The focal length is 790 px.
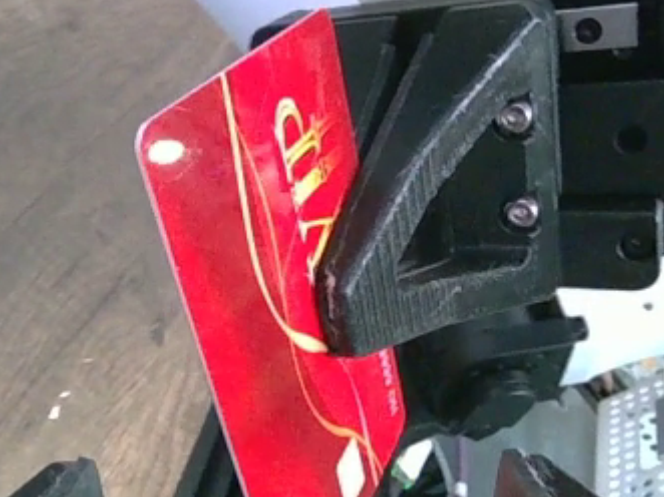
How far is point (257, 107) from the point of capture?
4.10 inches

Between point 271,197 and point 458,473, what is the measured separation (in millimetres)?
478

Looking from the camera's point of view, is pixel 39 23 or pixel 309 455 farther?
pixel 39 23

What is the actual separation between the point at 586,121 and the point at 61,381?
10.11 inches

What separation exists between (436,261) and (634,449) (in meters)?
0.624

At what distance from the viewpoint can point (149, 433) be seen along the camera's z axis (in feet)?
1.206

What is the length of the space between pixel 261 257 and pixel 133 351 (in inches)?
11.71

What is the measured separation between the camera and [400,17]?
6.71 inches

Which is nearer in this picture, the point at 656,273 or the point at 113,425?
the point at 656,273

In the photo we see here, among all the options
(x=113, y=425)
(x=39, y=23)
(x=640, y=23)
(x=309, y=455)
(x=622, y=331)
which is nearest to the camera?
(x=309, y=455)

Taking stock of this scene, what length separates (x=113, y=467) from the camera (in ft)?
1.124

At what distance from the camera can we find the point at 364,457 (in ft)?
0.464

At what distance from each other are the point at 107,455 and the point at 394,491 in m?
0.208

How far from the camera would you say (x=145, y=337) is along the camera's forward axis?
1.303 ft

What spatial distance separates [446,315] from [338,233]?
0.032 meters

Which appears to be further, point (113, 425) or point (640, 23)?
point (113, 425)

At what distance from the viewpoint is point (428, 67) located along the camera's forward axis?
151 millimetres

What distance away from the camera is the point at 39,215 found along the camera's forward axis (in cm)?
38.1

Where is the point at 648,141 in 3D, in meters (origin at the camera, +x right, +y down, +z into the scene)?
(0.071, -0.024, 0.178)

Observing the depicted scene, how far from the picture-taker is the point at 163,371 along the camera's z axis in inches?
15.54

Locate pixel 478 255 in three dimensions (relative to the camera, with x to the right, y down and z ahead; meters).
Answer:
(0.031, 0.001, 0.171)

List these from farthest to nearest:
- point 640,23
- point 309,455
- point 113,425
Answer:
point 113,425 → point 640,23 → point 309,455

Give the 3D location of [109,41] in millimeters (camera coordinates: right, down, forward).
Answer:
(-146, -136, 503)
